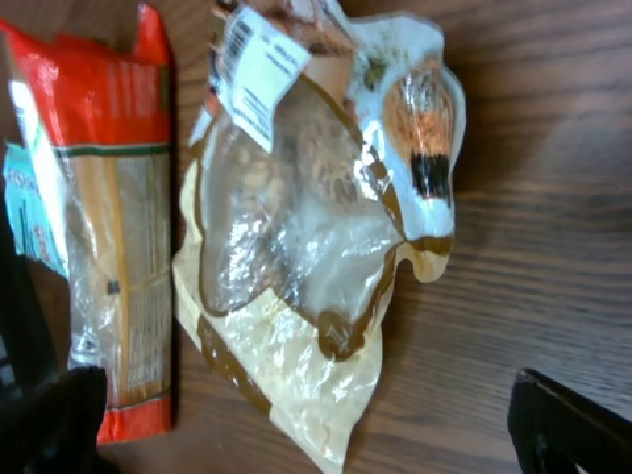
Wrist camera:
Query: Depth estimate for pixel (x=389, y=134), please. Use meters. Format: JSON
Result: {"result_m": 0.122}
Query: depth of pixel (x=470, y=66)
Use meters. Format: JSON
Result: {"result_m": 0.136}
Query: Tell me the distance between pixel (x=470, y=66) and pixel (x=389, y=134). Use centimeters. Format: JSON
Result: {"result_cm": 4.0}
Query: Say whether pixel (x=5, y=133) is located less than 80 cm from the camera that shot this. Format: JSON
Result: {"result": true}
